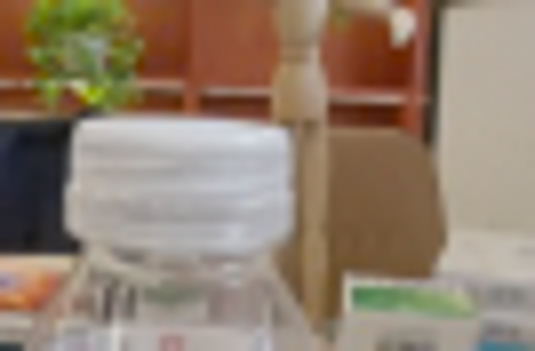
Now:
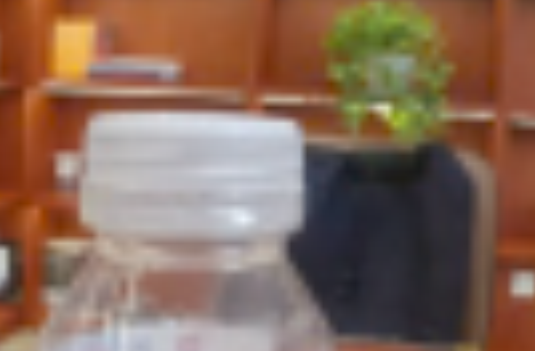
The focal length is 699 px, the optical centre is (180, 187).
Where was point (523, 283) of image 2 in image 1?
hidden
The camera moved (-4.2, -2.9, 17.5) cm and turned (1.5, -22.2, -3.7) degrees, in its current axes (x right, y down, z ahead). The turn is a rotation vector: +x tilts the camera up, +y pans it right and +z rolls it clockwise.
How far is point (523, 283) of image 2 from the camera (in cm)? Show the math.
In image 1: hidden, so can't triangulate
Estimated depth: about 207.3 cm
